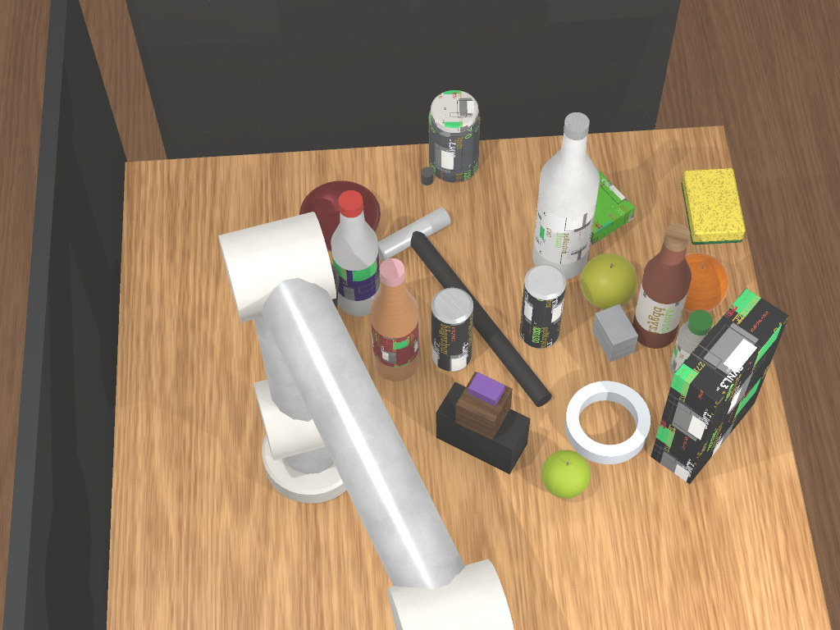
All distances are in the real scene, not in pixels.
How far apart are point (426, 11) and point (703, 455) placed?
3.179 ft

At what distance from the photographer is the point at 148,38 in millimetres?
2475

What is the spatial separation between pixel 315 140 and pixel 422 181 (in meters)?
0.647

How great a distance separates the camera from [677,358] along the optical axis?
1.947 meters

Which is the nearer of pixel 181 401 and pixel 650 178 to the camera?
pixel 181 401

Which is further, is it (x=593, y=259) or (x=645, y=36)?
(x=645, y=36)

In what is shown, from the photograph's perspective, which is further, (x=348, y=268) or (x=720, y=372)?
(x=348, y=268)

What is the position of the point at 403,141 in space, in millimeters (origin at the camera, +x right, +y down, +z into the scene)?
(-31, -319, 2762)

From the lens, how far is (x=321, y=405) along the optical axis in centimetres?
151.9

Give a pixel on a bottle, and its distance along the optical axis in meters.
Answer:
[664,290], 1.882 meters

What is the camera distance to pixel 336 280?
1935 mm

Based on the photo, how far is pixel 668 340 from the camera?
6.532ft

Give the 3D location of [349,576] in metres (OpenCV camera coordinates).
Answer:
(-0.086, 0.321, 1.846)

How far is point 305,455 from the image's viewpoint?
1.832m

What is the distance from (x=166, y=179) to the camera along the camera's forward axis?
2.154 meters

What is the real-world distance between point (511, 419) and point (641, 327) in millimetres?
237

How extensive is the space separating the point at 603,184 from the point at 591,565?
55.6 cm

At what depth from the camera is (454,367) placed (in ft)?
6.482
